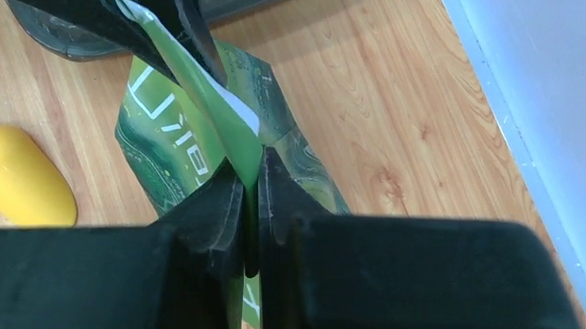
(1) Left or right: where is the yellow scoop relative to the jaws?
Solution: Going by the photo, left.
(2) Give the depth of the yellow scoop relative to the camera. Give it in mm.
Solution: It's about 336 millimeters away.
